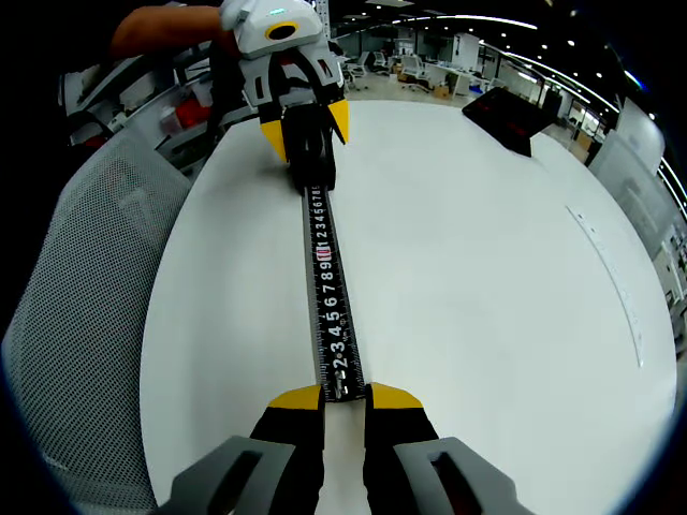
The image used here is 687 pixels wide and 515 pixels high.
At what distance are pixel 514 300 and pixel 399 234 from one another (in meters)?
0.11

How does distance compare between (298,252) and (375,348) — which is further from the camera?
(298,252)

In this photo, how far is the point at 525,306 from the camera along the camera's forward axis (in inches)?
5.62

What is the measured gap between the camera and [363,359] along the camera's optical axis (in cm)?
13.4

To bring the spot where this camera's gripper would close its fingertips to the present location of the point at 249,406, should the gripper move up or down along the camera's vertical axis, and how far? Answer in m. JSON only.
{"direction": "down", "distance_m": 0.024}

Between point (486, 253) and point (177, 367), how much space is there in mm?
273

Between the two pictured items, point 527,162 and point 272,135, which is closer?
point 272,135

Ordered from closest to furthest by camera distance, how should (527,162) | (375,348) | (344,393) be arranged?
1. (344,393)
2. (375,348)
3. (527,162)

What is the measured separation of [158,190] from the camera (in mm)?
222

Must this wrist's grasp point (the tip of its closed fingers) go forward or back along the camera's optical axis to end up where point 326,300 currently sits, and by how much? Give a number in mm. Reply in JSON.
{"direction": "forward", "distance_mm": 22}

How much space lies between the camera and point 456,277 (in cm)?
16.1

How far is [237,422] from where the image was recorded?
4.39 inches

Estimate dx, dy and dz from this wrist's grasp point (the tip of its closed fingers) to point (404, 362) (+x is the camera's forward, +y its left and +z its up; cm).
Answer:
(0.6, -3.2, 0.6)

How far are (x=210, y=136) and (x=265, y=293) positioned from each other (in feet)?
3.90

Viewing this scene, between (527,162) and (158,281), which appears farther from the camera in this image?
(527,162)

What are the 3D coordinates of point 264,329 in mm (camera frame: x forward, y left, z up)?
(147, 56, -40)

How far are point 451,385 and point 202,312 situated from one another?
0.623ft

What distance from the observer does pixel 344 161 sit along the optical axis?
0.846 ft

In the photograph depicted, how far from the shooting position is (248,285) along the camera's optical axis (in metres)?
0.17

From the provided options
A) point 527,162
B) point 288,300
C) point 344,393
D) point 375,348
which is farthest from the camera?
point 527,162

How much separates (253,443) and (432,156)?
1.074 feet

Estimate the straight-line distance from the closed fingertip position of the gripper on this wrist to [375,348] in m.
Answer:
0.02

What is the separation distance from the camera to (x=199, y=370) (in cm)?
12.9

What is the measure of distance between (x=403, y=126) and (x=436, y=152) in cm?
11.1

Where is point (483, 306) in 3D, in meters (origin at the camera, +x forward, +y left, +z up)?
(0.147, -0.103, -0.025)

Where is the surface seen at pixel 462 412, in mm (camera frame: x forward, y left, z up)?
(110, -73, -88)

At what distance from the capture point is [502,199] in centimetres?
21.1
